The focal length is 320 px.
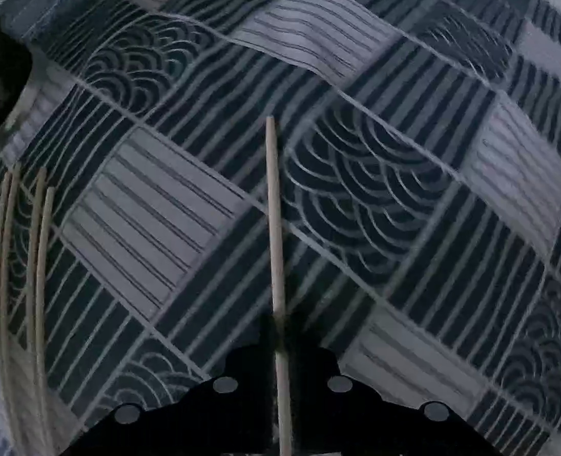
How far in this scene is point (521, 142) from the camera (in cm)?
14.1

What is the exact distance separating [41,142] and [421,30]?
25.3cm

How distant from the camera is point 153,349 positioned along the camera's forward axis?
125 mm

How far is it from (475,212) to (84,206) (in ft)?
0.647

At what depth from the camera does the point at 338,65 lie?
0.153 meters

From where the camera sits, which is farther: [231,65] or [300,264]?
[231,65]

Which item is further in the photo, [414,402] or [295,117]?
[295,117]

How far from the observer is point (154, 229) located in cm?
13.7

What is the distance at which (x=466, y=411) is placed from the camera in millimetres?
113

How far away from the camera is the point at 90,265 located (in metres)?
0.134

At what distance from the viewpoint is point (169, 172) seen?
0.142 meters

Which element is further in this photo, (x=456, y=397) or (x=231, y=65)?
(x=231, y=65)

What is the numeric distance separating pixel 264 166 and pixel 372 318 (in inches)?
3.25

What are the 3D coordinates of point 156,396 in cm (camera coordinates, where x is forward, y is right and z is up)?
(12.0, -5.6, -7.6)

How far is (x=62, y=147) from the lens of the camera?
0.150 m

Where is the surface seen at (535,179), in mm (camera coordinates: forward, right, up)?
(137, 148, 30)

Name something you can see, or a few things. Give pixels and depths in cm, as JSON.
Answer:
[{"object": "cloth", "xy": [403, 192], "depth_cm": 13.7}]

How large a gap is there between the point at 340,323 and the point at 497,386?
0.093 metres
